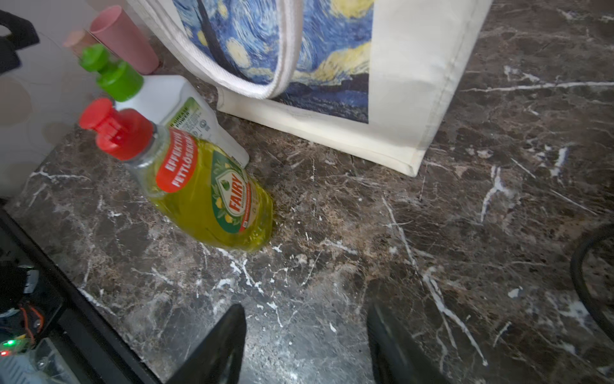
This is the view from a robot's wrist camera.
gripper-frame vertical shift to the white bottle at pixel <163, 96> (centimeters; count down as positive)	-7
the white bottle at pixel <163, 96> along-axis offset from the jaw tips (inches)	6
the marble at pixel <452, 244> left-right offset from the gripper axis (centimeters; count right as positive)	+16
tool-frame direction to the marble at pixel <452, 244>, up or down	down
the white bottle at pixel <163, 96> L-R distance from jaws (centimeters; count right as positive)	-14
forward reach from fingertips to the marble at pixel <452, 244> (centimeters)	13
